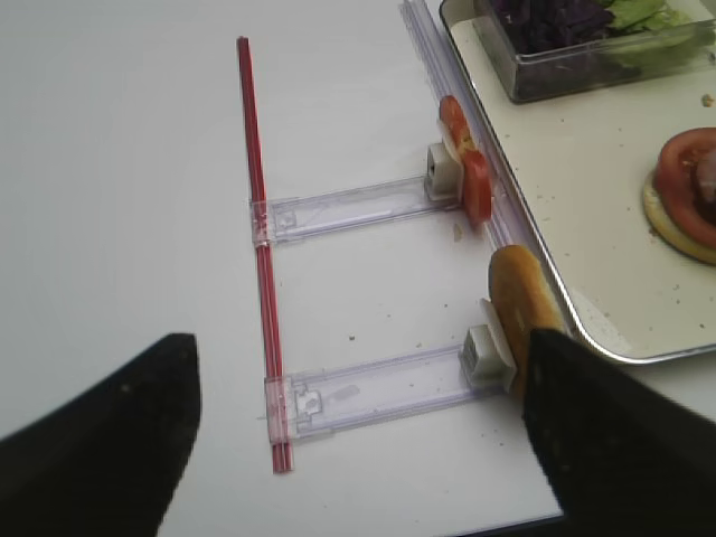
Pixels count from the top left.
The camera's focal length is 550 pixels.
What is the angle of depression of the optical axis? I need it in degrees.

59

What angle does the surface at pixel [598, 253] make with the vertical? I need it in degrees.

89

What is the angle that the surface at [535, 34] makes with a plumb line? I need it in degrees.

84

